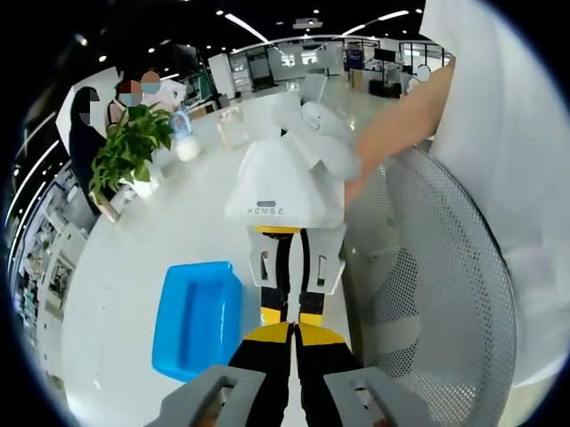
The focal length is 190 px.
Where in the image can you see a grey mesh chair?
(436, 294)

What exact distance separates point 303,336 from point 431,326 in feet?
0.550

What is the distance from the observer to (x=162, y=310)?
0.685 feet

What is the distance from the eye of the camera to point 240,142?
584 millimetres

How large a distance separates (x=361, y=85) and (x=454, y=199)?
14.826 feet

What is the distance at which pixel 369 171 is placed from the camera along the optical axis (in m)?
0.178

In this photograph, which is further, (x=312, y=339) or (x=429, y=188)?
(x=429, y=188)

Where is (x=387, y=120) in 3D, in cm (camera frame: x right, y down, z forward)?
(10.7, -12.6, 17.0)

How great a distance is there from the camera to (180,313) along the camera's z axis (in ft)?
0.791

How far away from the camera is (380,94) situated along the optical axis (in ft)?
9.426

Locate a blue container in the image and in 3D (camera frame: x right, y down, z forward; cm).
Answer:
[197,315], at (-15.5, 13.5, 24.8)

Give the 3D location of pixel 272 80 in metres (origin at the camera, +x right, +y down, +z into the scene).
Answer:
(-0.606, -3.983, 3.797)

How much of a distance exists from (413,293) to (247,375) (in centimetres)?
22.5

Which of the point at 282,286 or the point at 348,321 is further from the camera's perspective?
the point at 348,321

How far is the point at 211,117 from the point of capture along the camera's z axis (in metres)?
1.075

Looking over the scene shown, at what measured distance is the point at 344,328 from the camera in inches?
8.26

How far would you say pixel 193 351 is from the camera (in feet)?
0.687

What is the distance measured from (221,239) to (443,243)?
35.2 cm

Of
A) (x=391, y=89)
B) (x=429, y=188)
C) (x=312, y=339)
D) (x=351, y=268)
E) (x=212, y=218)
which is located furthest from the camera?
(x=391, y=89)
